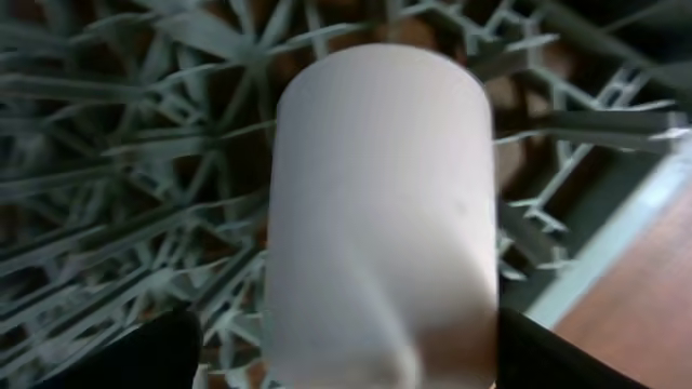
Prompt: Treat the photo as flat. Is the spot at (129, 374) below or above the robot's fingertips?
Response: below

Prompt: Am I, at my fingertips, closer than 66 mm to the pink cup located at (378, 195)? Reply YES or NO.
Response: YES

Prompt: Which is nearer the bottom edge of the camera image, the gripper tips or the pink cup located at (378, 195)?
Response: the gripper tips

